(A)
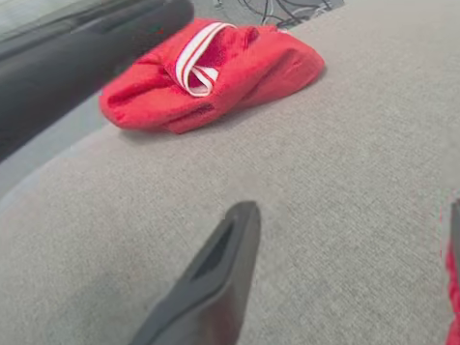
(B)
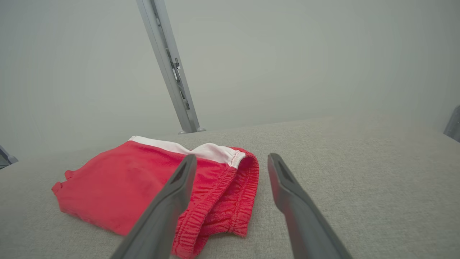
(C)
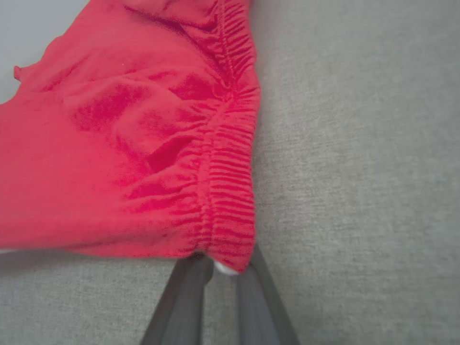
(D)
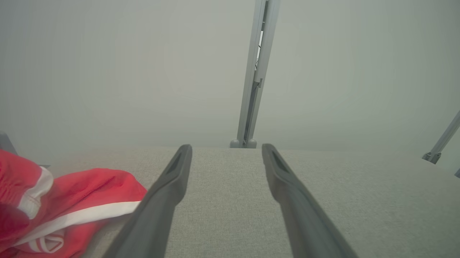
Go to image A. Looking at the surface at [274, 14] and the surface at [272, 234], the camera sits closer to the surface at [272, 234].
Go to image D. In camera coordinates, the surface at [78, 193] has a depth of 229 mm.
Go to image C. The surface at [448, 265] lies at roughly 72 mm from the camera.
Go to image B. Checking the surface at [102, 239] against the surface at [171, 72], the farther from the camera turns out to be the surface at [171, 72].
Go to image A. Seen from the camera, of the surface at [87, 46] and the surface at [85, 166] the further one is the surface at [85, 166].
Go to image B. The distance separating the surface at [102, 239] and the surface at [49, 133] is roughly 888 mm.
